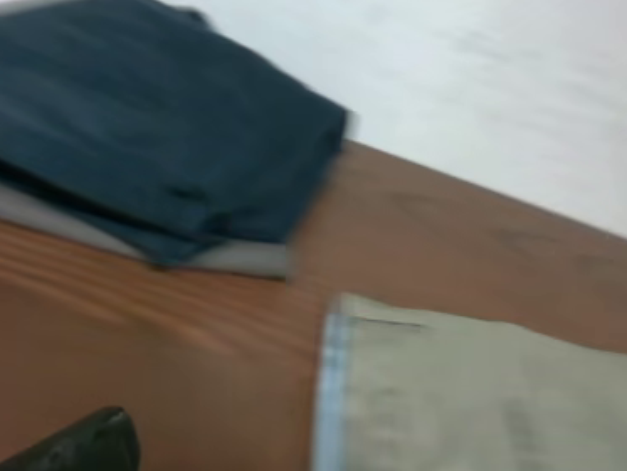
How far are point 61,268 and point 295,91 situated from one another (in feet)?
0.746

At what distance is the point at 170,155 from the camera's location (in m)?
0.372

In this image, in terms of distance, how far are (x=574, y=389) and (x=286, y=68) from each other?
0.412 m

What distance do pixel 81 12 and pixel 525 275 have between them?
0.421m

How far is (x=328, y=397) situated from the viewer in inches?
11.88

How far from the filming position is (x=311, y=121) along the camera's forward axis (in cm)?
45.2

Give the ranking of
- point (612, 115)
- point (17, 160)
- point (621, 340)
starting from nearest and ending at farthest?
point (17, 160)
point (621, 340)
point (612, 115)

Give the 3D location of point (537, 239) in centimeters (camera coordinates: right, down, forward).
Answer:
(23.4, 0.4, 54.3)

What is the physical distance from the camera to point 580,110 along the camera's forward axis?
21.31 inches

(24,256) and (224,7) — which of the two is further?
(224,7)

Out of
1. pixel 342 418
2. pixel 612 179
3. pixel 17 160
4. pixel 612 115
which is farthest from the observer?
pixel 612 179

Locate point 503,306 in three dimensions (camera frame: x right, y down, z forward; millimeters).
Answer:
(156, 59, 430)

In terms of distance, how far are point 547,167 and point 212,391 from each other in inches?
17.79

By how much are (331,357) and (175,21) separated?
31.0 centimetres

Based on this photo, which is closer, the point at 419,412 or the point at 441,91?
the point at 419,412

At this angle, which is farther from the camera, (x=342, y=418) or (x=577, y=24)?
(x=577, y=24)

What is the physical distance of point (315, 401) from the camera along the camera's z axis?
12.06 inches

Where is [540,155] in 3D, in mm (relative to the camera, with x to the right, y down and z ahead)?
(252, -89, 575)

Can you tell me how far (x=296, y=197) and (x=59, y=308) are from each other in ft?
0.568

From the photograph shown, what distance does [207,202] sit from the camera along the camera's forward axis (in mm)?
363

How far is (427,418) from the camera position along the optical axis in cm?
30.0

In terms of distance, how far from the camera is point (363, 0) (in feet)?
1.728

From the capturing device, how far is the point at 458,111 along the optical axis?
0.566 metres
